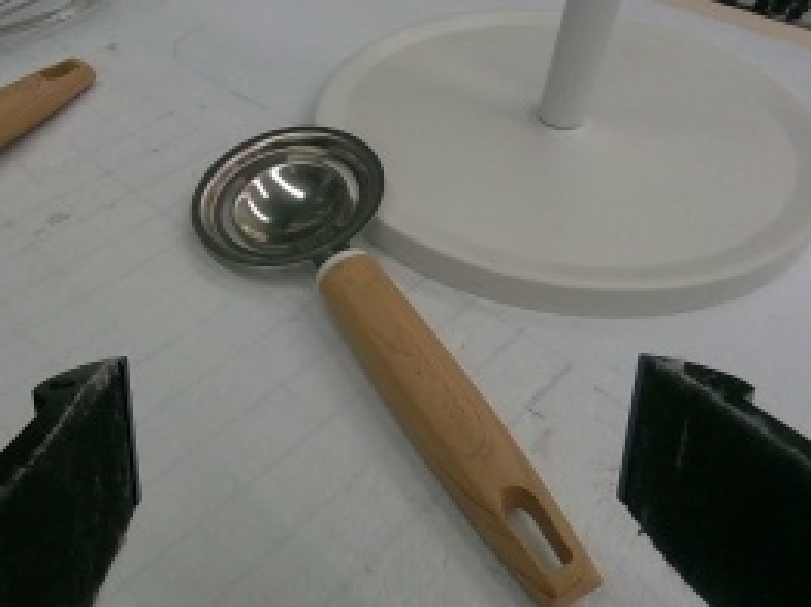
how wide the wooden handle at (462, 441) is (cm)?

2.2 cm.

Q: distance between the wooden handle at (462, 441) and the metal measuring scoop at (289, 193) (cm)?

12.3 cm.

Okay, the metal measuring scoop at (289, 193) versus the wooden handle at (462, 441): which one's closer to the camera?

The wooden handle.

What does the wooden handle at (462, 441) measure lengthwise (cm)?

11.9 cm.

